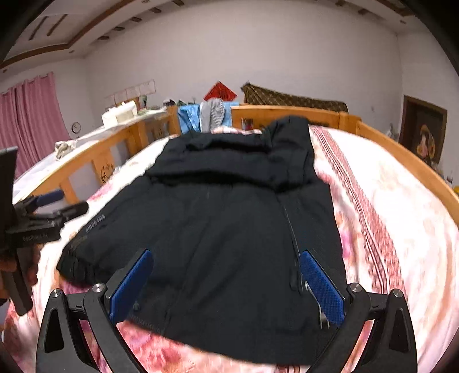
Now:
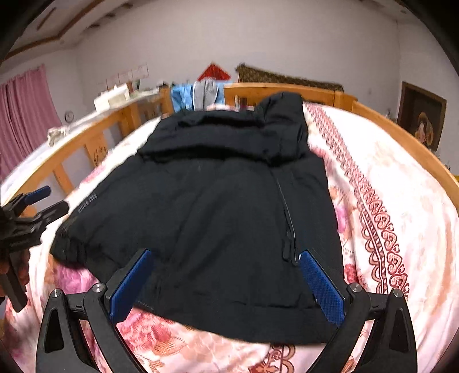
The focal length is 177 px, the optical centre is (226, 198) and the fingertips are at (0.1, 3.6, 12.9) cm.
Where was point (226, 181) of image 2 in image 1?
[234, 208]
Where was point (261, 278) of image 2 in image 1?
[269, 305]
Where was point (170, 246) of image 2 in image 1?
[180, 275]
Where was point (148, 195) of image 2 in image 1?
[157, 220]
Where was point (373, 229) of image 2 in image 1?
[376, 254]
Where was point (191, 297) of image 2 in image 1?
[201, 322]
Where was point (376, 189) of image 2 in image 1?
[380, 214]
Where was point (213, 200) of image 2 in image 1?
[222, 227]
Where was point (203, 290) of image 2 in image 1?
[213, 316]
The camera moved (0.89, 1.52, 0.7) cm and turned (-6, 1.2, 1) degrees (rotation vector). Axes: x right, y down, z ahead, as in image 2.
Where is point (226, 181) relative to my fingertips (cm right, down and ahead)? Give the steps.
Same point in image 1: (234, 208)
Lens distortion: small
Corrected for the turn = (234, 208) rotated by (6, -1.2, -1) degrees = (230, 189)
Parallax in y = 189 - 181 = 8 px, too small to triangulate
Depth ≈ 31.7 cm
Right of the camera = (x - centre x) × depth / focal length = (226 - 226) × 31.7 / 177 = 0.0 cm
Down from the camera = (y - centre y) × depth / focal length = (181 - 198) × 31.7 / 177 = -3.0 cm
From the fingertips = (right, down, depth) - fingertips = (0.0, -3.0, 31.7) - (0.1, 3.6, 12.9) = (-0.1, -6.6, 18.8) cm
Would closing now pinch that exact spot? no
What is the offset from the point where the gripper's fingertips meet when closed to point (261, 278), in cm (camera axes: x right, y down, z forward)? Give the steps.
Same point in image 1: (269, 305)
Lens distortion: too large to triangulate
Depth ≈ 19.7 cm
Right of the camera ≈ 4.3 cm
Down from the camera ≈ 9.8 cm
From the fingertips = (right, down, depth) - fingertips = (4.3, 9.8, 19.7) - (0.1, 3.6, 12.9) = (4.2, 6.2, 6.8) cm
Would closing now pinch that exact spot? no
